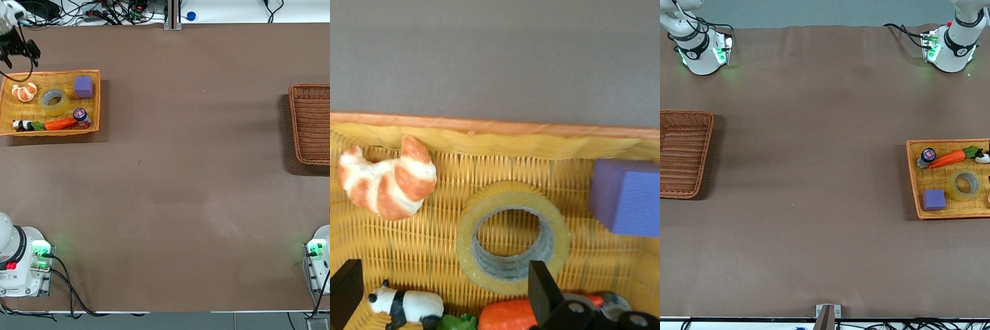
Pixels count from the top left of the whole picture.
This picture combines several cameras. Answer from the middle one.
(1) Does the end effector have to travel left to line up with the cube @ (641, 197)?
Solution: nope
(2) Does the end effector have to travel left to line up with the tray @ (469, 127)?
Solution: nope
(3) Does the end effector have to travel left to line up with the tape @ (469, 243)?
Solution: nope
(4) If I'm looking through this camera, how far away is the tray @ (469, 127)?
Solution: 25.3 cm.
